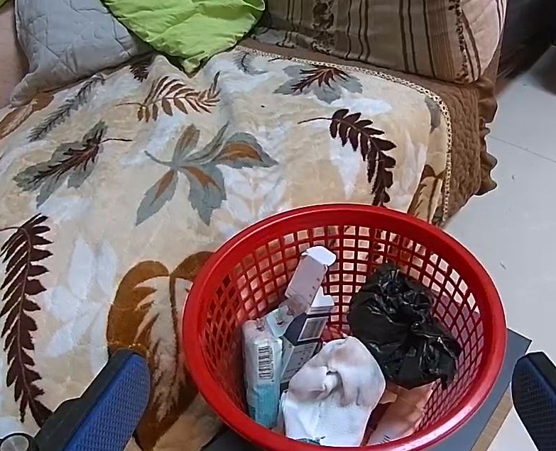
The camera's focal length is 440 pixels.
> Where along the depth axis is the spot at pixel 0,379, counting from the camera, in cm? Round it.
Maybe 26 centimeters.
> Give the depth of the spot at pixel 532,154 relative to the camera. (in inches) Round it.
That's 46 inches.
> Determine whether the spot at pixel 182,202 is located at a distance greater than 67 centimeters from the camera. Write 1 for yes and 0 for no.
0
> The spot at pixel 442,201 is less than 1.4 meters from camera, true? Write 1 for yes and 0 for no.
1
